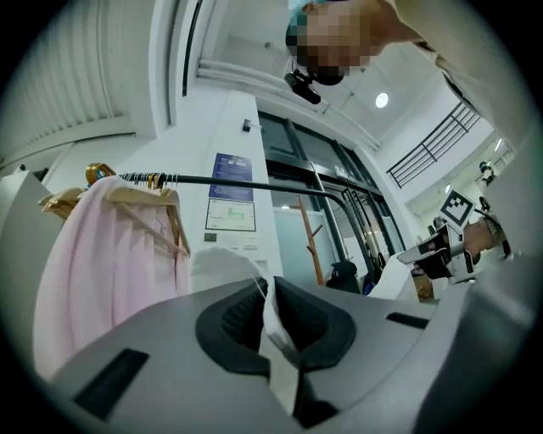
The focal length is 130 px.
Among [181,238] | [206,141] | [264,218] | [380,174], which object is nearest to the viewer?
[181,238]

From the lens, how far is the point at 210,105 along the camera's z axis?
1.41 metres

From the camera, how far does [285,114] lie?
2773 mm

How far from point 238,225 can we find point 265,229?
171 mm

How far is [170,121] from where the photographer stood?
0.95 m

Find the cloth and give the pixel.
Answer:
[276,327]

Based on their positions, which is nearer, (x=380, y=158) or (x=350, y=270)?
(x=350, y=270)

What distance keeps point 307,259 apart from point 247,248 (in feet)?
2.67

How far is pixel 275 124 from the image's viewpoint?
110.23 inches

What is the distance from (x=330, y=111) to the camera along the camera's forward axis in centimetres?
294.2

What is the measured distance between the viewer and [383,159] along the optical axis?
3718mm

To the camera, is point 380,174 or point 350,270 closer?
point 350,270

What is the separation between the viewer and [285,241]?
128.5 cm

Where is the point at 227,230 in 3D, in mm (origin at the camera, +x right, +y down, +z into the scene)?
(-248, 90, 726)

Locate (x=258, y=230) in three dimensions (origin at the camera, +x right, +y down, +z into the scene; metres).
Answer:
(-0.076, 0.097, 0.802)

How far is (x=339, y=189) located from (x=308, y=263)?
1.66 meters

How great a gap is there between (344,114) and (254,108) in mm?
3039

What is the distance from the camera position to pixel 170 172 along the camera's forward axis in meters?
0.76
